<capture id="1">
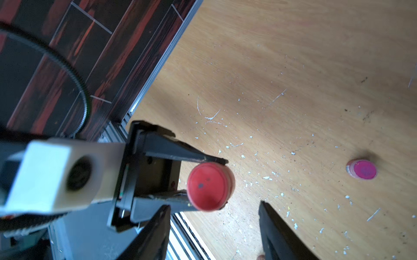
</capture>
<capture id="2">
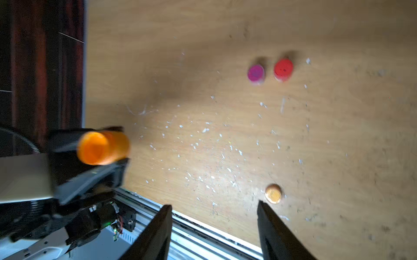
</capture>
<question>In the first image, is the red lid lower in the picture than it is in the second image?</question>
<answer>yes</answer>
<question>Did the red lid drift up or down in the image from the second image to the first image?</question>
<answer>down</answer>
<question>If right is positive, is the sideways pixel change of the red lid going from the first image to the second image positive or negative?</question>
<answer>positive</answer>
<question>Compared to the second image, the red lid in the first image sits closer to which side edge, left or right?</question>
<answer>left</answer>
